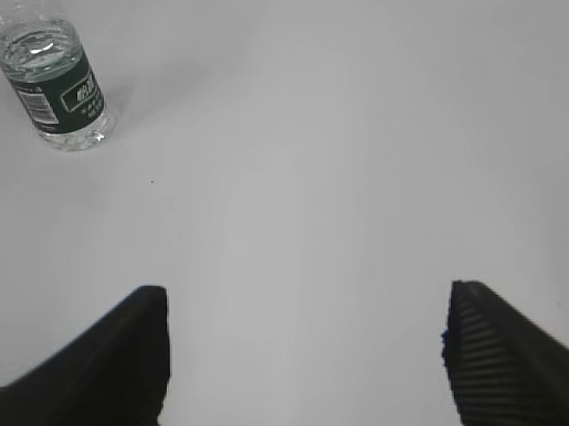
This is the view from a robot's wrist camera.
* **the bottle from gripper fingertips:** 35 cm.
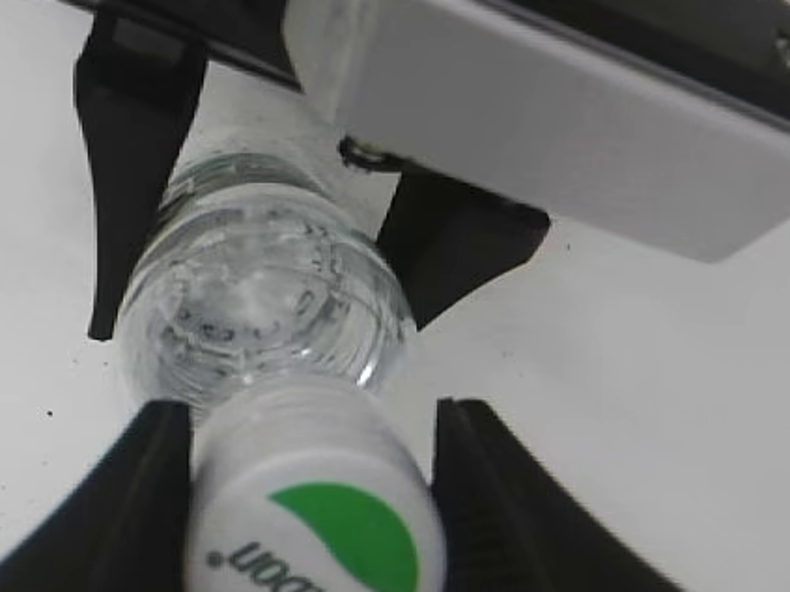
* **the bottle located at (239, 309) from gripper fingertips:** 5 cm.
